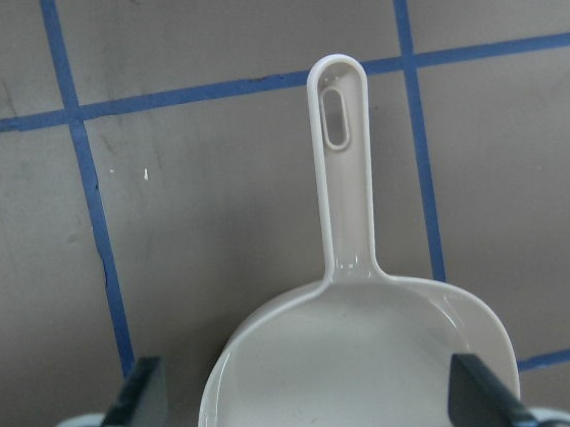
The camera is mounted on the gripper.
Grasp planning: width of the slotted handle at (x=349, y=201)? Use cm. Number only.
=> 3.3
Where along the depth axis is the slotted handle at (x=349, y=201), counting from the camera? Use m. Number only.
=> 0.291
